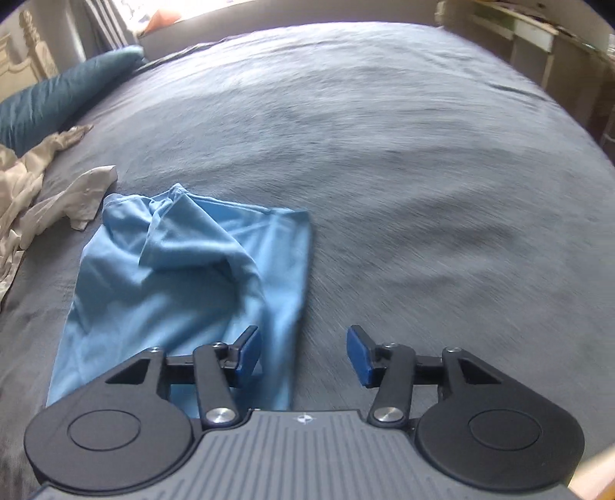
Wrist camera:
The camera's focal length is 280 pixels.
<question>Using depth, how far is the point at column 207, row 199 from the point at column 317, row 263?
(1) 3 centimeters
(2) 5 centimeters
(3) 14 centimeters
(4) 9 centimeters</question>
<answer>3</answer>
<question>Which one is less deep in the scene, the point at column 207, row 199 or the point at column 388, row 338?
(1) the point at column 207, row 199
(2) the point at column 388, row 338</question>
<answer>2</answer>
<question>Distance of the point at column 326, row 384 from the lens?
(1) 34 centimeters
(2) 18 centimeters</question>
<answer>2</answer>
<question>Estimate the camera's range to the point at column 481, row 49.
(1) 32 centimeters
(2) 59 centimeters</question>
<answer>2</answer>
